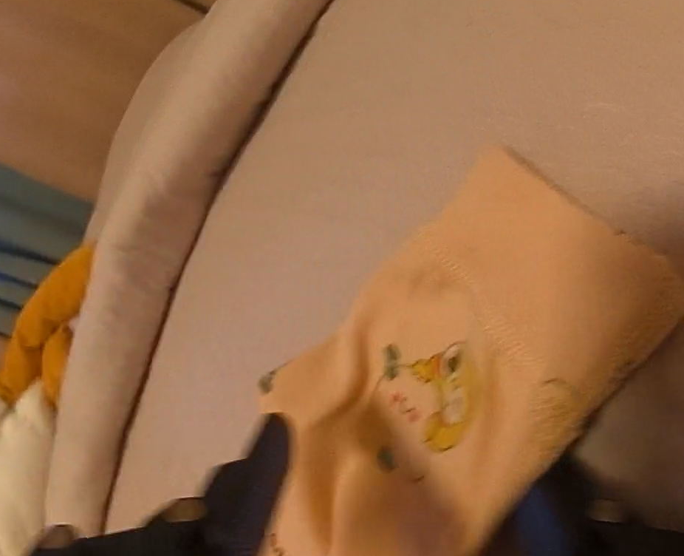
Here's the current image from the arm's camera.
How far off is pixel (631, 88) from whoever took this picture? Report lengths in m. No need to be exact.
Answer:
Around 0.11 m.
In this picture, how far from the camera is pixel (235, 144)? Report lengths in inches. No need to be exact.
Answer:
Around 16 in.
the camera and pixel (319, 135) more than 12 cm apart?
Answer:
Yes.
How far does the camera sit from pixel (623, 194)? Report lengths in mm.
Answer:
Around 104 mm.
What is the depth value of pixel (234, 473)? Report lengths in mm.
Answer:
Around 87 mm.
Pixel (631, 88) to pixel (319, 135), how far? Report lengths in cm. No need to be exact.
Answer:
Around 19 cm.
